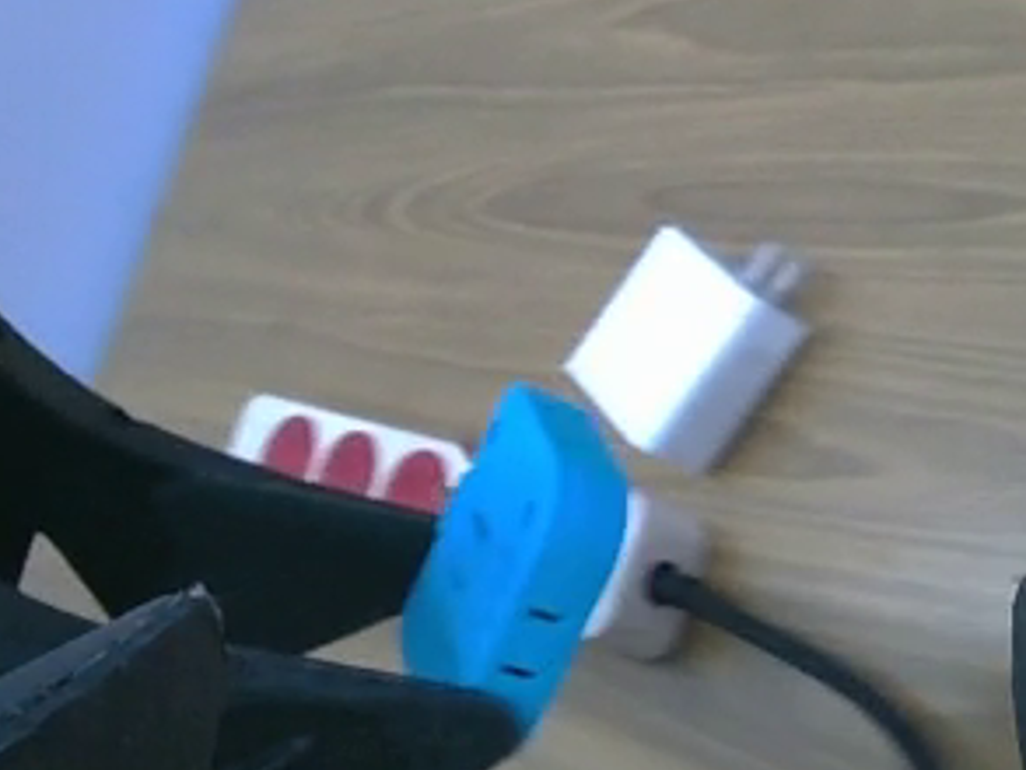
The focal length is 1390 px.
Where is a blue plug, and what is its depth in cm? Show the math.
Position in the image: (527, 551)
Endpoints: (464, 682), (584, 414)
Size in the image = sqrt((584 - 464)^2 + (682 - 414)^2) = 294 px
Actual size ≈ 5.5 cm
Distance = focal length * actual size / size in the image = 1390 * 5.5 / 294 = 26.0 cm
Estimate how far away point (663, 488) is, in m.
0.436
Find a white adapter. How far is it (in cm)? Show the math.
Position in the image: (691, 344)
Endpoints: (622, 287), (769, 388)
Size in the image = sqrt((769 - 622)^2 + (388 - 287)^2) = 178 px
Actual size ≈ 5.6 cm
Distance = focal length * actual size / size in the image = 1390 * 5.6 / 178 = 43.7 cm
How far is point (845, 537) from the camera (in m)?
0.382
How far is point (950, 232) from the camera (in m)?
0.389
